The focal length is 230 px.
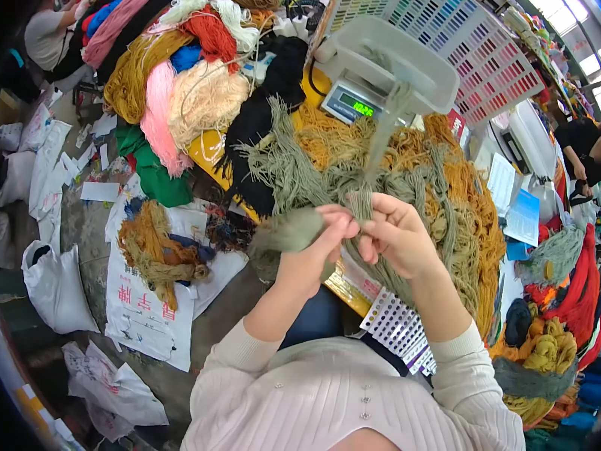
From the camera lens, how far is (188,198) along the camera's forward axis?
0.712 meters

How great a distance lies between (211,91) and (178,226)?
743mm

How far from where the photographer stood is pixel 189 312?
36.22 inches

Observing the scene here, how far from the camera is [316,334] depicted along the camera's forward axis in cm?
47.8

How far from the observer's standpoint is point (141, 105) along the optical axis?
0.310m

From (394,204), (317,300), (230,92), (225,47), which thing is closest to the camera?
(394,204)

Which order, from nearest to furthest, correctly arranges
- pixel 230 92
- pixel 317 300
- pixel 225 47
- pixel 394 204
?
1. pixel 394 204
2. pixel 225 47
3. pixel 230 92
4. pixel 317 300

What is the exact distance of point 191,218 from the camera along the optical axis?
979mm

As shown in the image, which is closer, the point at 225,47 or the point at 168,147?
the point at 225,47

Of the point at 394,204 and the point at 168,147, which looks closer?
the point at 394,204

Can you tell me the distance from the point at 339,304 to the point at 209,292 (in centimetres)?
67.1

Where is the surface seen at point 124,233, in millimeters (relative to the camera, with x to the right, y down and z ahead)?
(-884, 43, 913)

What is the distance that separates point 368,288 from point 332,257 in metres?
0.218

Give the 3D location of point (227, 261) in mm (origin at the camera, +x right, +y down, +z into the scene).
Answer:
(-320, 156, 972)

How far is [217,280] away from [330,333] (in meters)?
0.648

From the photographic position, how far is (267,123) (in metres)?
0.421

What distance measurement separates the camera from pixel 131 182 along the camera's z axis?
0.947 m

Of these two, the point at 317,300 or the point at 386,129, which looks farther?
the point at 317,300

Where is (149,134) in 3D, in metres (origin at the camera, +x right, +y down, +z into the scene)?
(-0.326, -0.189, 0.388)

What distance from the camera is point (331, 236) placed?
0.730ft

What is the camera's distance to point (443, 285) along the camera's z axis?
0.227 m

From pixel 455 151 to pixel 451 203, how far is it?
140 mm

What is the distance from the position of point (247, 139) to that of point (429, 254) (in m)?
0.354
